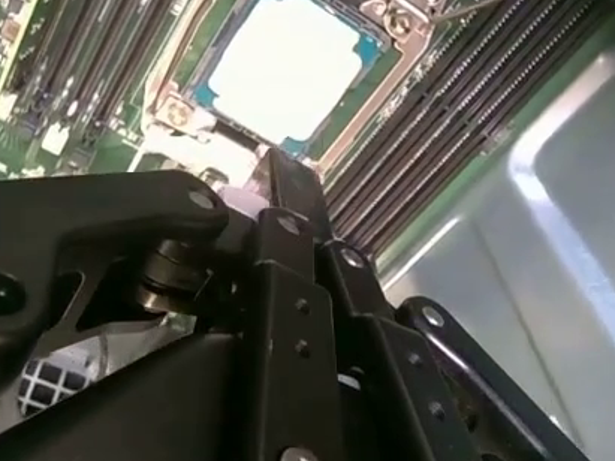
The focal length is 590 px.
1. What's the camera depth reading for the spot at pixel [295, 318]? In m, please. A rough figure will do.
0.09 metres
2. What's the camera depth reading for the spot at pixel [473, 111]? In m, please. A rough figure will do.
0.22 metres
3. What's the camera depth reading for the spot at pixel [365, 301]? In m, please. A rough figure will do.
0.11 metres
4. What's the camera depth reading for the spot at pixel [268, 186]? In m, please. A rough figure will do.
0.14 metres
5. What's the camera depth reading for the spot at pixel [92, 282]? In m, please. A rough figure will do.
0.09 metres
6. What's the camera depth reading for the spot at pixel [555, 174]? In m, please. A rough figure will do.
0.21 metres
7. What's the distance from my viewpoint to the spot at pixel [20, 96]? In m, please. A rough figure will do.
0.19 metres
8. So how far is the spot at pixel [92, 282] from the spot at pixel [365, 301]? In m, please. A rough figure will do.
0.05 metres
